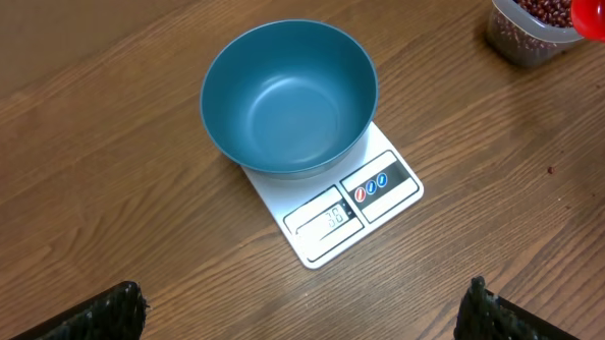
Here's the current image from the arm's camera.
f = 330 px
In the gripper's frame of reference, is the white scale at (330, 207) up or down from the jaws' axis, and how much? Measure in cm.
Down: 10.3 centimeters
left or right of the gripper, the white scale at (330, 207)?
Right
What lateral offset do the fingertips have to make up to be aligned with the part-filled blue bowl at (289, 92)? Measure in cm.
Left: 1.8 centimeters
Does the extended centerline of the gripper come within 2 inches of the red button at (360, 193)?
Nope
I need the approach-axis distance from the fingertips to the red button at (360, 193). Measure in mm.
241 millimeters
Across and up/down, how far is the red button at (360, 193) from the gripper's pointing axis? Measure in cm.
Right: 5.8 centimeters, down: 9.2 centimeters
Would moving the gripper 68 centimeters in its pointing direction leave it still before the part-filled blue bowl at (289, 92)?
Nope
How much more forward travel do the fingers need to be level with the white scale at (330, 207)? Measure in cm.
23.2 centimeters
